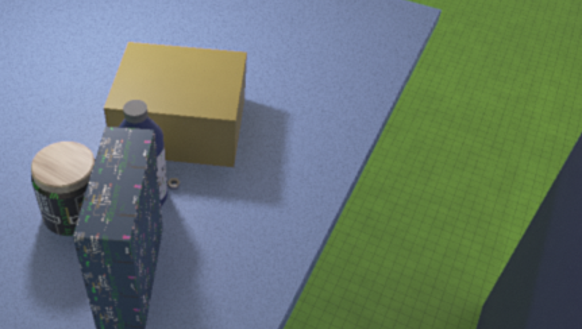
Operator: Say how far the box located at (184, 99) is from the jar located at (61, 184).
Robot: 223mm
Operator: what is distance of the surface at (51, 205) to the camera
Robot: 815mm
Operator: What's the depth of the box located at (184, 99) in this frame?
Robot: 930mm
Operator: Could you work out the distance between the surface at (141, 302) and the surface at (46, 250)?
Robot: 194mm
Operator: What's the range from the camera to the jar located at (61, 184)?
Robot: 795mm
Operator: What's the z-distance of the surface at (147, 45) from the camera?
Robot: 1008mm
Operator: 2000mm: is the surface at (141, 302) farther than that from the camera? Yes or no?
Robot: No
